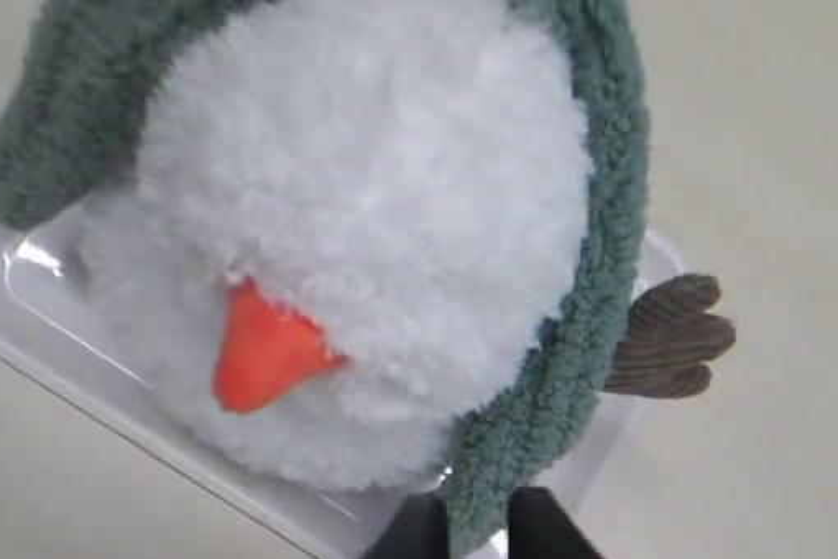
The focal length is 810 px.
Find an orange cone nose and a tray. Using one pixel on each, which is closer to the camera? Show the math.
Orange cone nose: pixel (273, 349), depth: about 17.5 cm
Tray: pixel (13, 283), depth: about 31.5 cm
Depths: 17.5 < 31.5
Answer: orange cone nose
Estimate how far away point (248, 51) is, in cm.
16.8
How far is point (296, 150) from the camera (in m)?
0.16
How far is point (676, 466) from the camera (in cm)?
36.8
